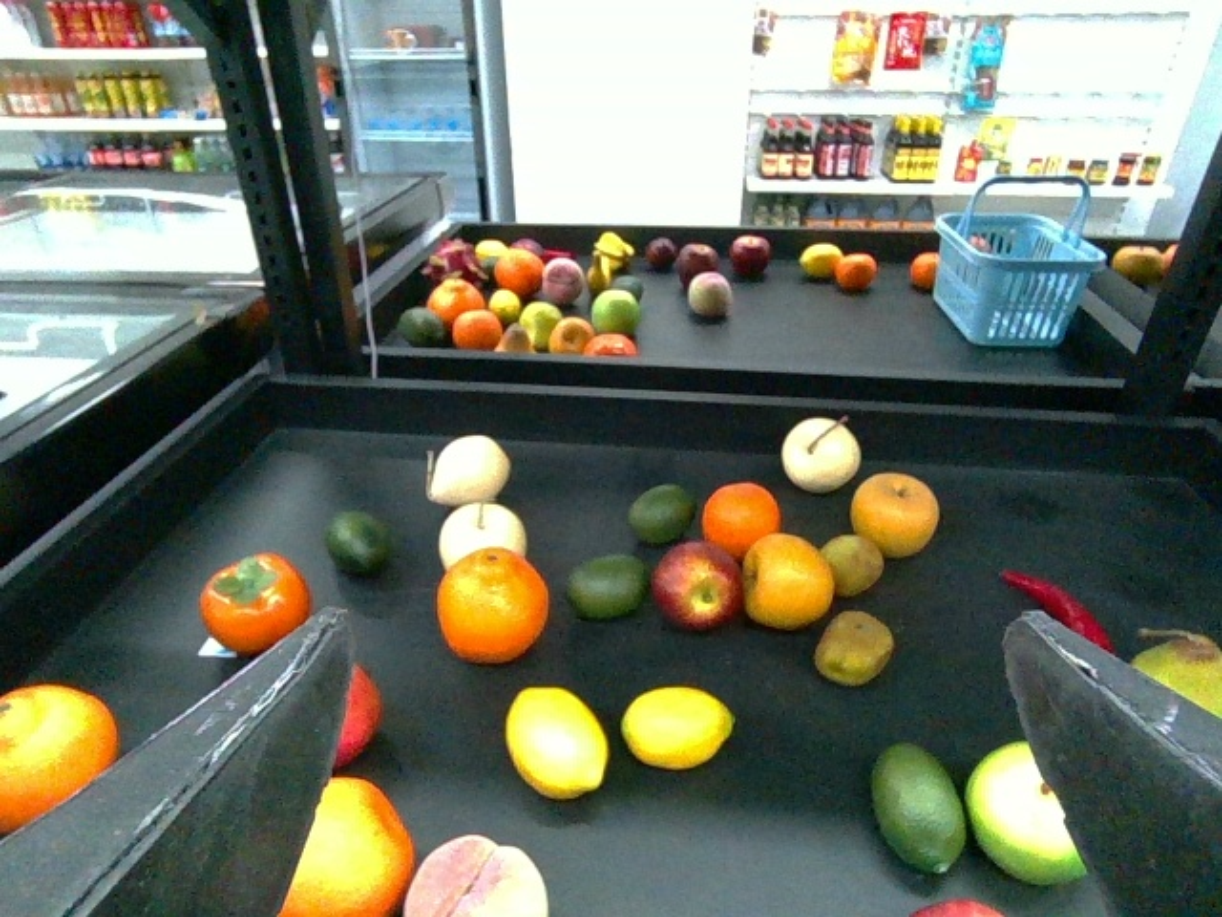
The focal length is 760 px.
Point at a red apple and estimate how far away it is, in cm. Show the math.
Location: (697, 585)
Edge pixels: (652, 586), (741, 586)
Apparent size = 741 - 652 = 89 px
True size ~ 8.0 cm
Depth = focal length * true size / apparent size = 760 * 8.0 / 89 = 68.3 cm
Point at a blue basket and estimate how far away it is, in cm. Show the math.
Location: (1012, 279)
Edge pixels: (940, 262), (1104, 262)
Apparent size = 1104 - 940 = 164 px
True size ~ 30.3 cm
Depth = focal length * true size / apparent size = 760 * 30.3 / 164 = 140.4 cm
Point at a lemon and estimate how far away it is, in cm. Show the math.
Location: (678, 726)
Edge pixels: (621, 728), (732, 728)
Apparent size = 732 - 621 = 111 px
True size ~ 8.3 cm
Depth = focal length * true size / apparent size = 760 * 8.3 / 111 = 56.8 cm
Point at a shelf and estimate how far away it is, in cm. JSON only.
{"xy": [804, 841], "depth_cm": 52.5}
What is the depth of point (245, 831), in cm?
7.6
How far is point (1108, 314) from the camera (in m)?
1.365
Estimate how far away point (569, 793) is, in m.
0.534
